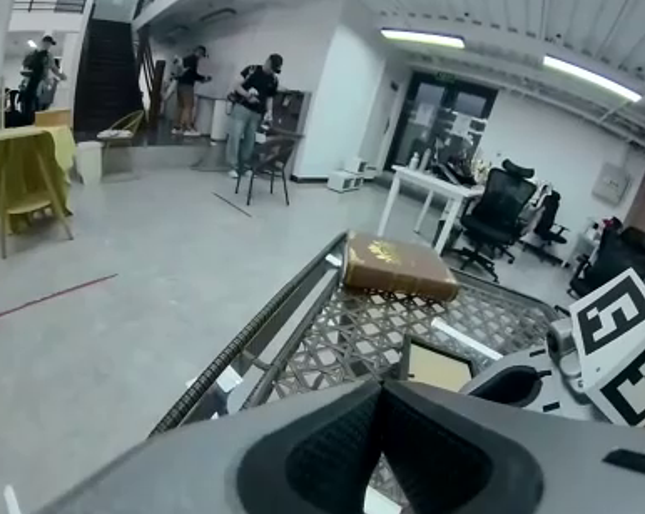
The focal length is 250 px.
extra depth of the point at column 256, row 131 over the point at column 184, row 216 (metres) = 1.04
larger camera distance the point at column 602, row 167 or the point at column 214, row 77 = point at column 214, row 77
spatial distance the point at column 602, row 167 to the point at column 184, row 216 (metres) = 5.91
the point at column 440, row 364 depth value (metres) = 0.30
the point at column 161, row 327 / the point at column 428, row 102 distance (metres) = 5.48
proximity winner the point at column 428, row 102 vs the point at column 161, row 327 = point at column 161, row 327
